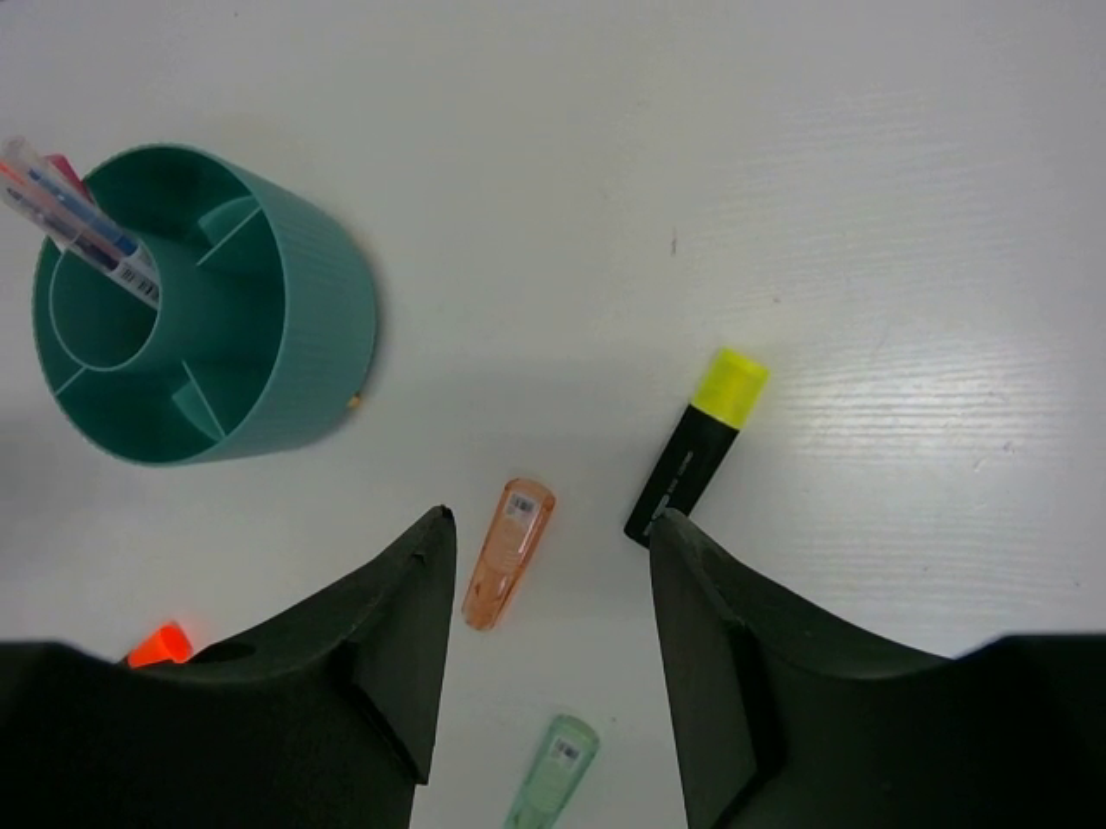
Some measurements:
The orange highlighter at pixel [524, 510] — how wide is it in reality?
Approx. 2.4 cm.

Which has the larger depth value, the green highlighter at pixel [571, 746] or the orange-capped marker at pixel [166, 646]?
The orange-capped marker.

What does the orange highlighter at pixel [524, 510] measure lengthwise?
Approx. 8.6 cm.

